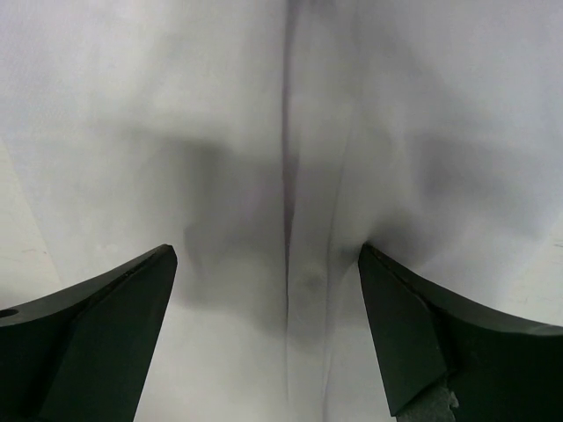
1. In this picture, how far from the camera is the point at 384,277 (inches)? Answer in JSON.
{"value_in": 4.6}
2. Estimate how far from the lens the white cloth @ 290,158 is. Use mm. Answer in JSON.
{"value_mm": 129}
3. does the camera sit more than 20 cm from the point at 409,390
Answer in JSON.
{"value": false}
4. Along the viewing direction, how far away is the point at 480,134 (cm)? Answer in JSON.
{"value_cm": 11.3}
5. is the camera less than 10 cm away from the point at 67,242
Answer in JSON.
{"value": false}
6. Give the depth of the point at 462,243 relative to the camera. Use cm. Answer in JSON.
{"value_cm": 13.6}
